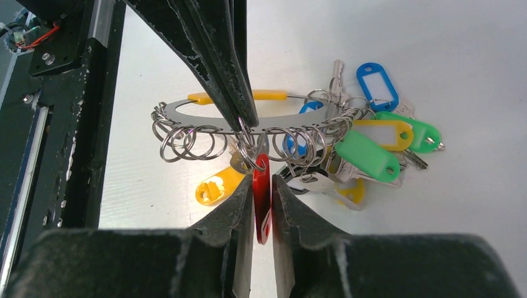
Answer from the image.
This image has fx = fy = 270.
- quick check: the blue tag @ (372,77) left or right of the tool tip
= right
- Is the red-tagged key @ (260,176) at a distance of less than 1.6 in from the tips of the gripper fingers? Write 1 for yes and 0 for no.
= 1
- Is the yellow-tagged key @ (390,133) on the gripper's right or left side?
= right
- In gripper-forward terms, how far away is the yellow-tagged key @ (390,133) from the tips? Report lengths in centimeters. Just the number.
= 4.7
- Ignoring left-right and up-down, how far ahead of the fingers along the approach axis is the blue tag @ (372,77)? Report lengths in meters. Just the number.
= 0.102
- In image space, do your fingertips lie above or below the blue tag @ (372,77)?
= below
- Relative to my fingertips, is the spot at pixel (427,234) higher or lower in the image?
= lower
